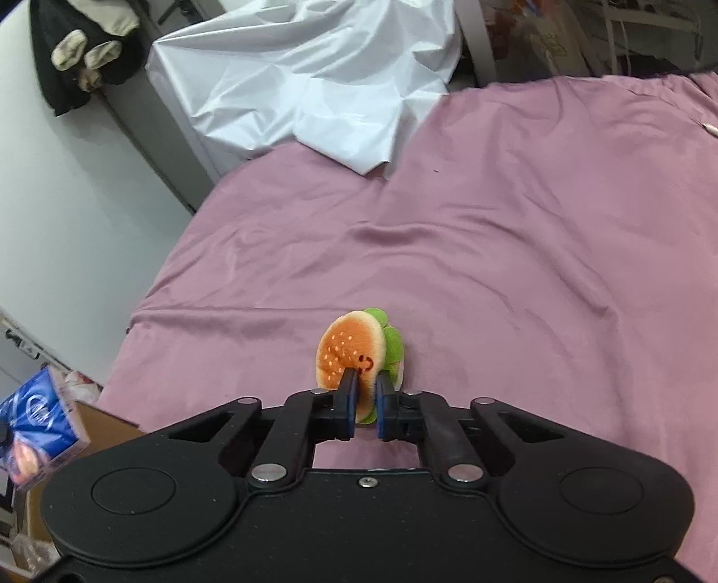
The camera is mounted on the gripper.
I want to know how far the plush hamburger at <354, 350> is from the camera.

Around 14.6 centimeters.

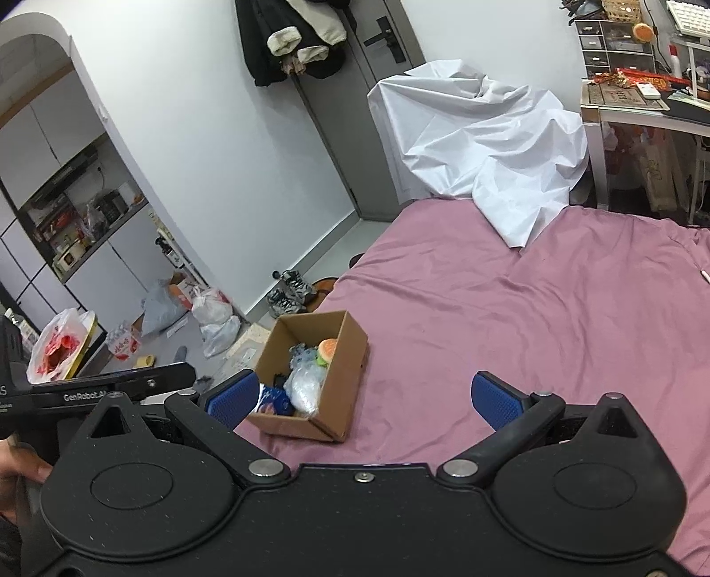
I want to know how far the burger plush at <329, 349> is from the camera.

Around 54.4 centimeters.

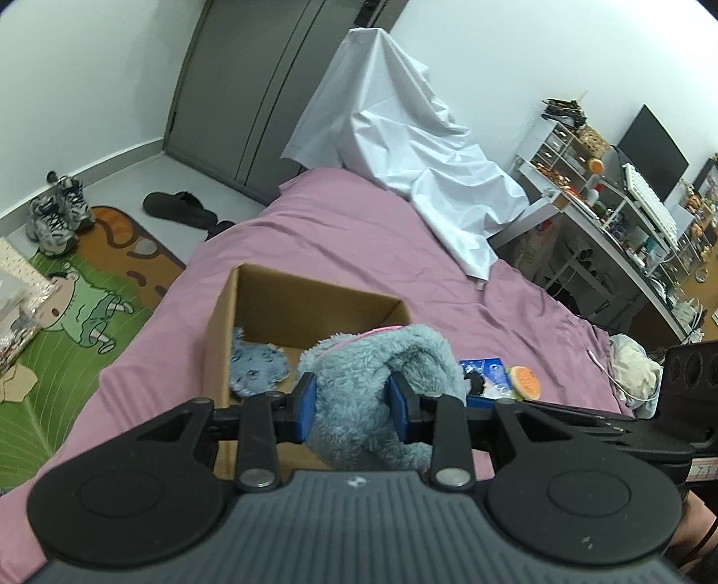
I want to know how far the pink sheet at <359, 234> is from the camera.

Around 55.4 centimeters.

